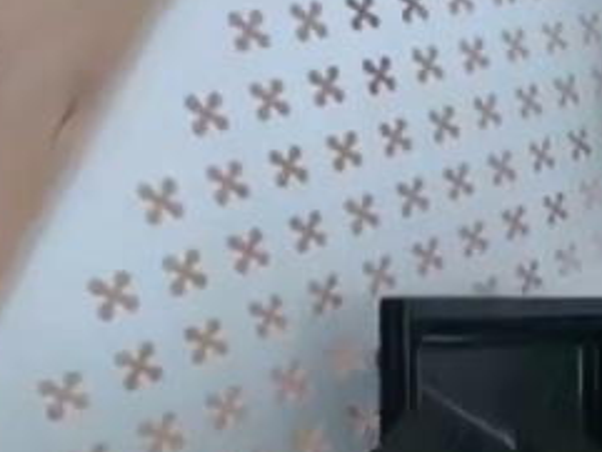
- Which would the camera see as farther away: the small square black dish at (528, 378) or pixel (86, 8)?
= pixel (86, 8)
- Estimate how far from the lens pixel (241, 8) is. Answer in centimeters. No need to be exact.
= 13
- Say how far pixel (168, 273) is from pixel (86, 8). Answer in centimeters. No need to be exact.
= 16
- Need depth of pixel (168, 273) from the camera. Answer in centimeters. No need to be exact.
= 13
